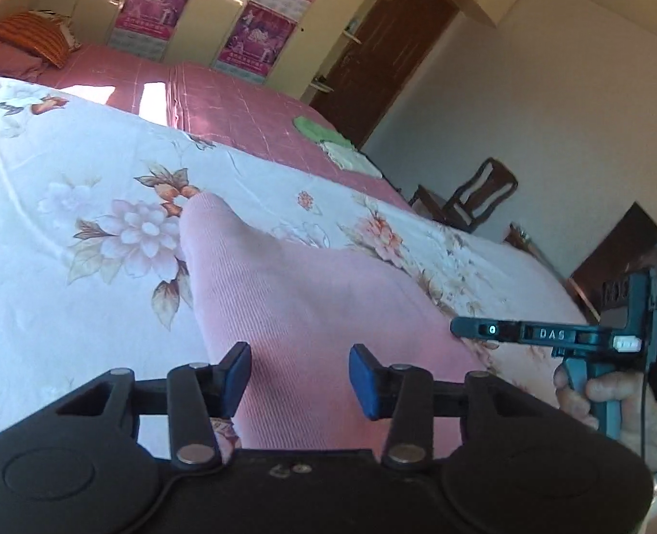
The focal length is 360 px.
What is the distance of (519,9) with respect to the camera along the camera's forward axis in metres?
2.294

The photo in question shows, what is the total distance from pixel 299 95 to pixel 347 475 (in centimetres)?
274.1

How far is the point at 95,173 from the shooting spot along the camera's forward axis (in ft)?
0.803

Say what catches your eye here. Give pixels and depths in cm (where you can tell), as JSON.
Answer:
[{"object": "floral bed sheet", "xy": [47, 252], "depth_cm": 17.4}, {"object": "green cloth", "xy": [317, 129], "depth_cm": 159.0}, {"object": "wooden chair", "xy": [476, 194], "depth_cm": 269.1}, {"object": "pink knitted garment", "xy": [312, 296]}, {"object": "dark screen", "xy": [625, 252]}, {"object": "white cloth", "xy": [350, 158], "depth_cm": 152.9}]

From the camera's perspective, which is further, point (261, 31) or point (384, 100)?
point (384, 100)

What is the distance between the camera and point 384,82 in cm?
312.3

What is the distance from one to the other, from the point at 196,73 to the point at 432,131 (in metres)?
2.319

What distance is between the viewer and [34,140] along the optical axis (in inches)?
8.47

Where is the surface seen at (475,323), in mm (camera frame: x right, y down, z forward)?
(128, 49, 291)

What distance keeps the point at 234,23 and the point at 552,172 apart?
2.423 metres

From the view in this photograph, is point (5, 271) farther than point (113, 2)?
No

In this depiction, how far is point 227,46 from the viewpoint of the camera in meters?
1.947

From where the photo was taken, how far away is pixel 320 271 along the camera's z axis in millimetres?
281

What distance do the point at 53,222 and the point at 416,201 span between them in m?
2.771

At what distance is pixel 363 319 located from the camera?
0.856 ft

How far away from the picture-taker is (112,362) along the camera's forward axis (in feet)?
0.530

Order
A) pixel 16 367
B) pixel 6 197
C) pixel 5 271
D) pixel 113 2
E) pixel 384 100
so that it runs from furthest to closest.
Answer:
pixel 384 100, pixel 113 2, pixel 6 197, pixel 5 271, pixel 16 367

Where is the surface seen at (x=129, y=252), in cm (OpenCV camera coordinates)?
(-13.5, -1.0, 21.8)
